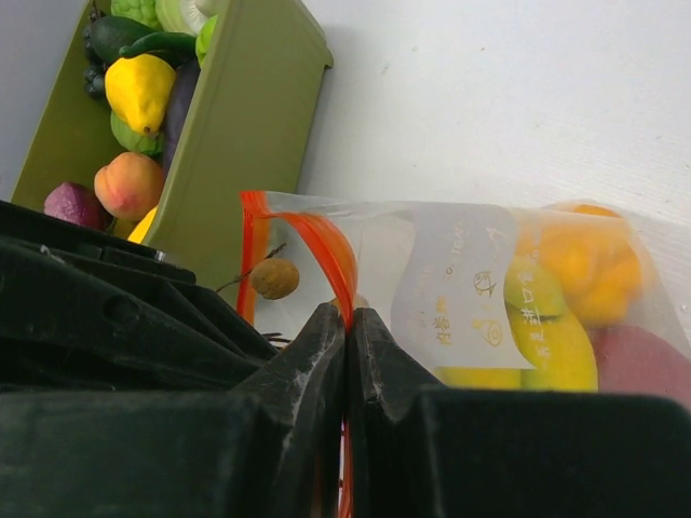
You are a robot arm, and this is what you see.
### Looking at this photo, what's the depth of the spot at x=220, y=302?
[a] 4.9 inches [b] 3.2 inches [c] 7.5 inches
c

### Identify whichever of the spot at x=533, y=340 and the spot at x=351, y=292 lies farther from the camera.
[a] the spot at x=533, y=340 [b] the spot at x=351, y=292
a

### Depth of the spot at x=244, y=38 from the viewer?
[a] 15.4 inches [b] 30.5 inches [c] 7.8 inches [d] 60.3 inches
a

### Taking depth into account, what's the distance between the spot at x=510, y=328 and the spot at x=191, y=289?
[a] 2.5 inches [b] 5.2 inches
b

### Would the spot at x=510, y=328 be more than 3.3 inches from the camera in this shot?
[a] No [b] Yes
b

